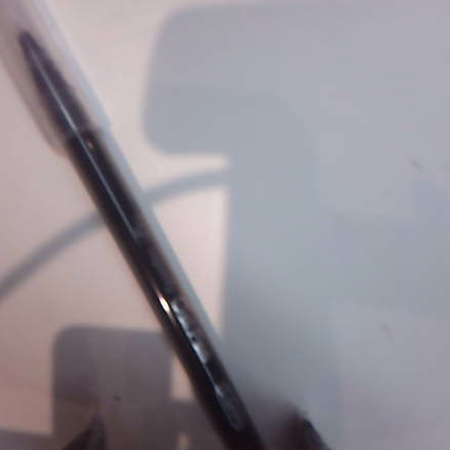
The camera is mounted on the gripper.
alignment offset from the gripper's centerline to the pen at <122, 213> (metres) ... left by 0.018; up by 0.034
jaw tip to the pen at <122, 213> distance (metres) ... 0.048
